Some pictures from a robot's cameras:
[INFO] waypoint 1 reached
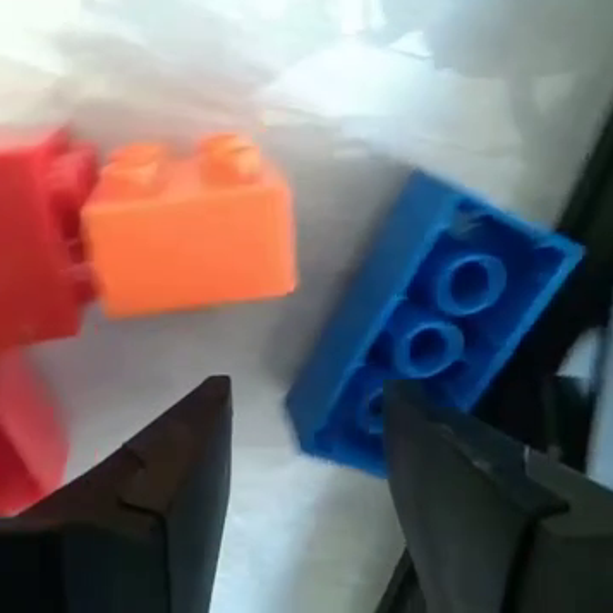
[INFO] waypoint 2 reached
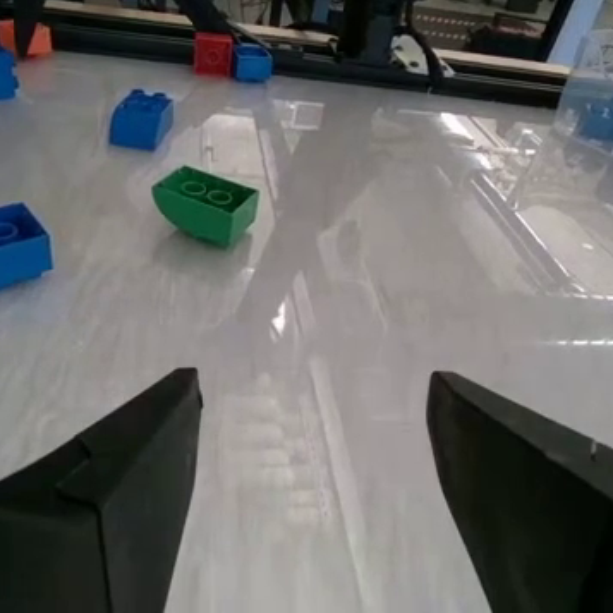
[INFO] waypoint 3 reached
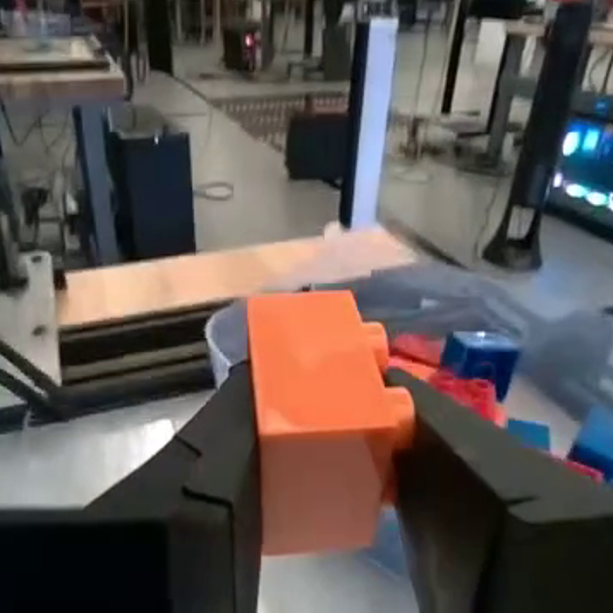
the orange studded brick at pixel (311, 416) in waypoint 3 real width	2.4 cm
